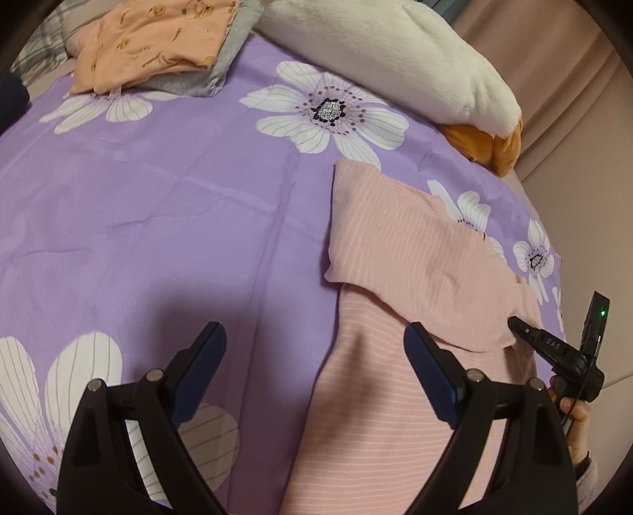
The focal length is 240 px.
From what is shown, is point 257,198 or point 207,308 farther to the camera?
point 257,198

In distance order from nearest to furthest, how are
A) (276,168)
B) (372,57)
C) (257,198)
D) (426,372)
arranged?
(426,372), (257,198), (276,168), (372,57)

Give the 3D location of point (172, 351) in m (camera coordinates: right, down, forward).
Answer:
(-0.085, 0.053, 0.116)

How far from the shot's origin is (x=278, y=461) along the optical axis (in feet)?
0.35

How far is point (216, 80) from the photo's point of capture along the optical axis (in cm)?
24.5

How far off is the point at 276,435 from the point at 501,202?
0.51 meters

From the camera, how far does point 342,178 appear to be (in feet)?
0.80

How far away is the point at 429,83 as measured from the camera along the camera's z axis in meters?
0.27

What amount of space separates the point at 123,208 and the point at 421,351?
21.7cm

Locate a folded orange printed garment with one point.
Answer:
[154,40]

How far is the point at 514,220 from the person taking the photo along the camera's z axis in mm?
387

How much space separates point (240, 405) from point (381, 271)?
0.480 ft

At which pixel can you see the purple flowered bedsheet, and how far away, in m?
(158, 206), 0.155 m

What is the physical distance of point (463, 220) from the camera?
345mm

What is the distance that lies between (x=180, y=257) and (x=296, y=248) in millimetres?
88

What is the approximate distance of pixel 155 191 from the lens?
15.9cm

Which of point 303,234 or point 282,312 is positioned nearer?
point 282,312

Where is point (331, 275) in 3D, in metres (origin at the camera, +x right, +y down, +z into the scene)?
(0.010, 0.012, 0.180)

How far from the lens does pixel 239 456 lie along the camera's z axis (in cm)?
9.9
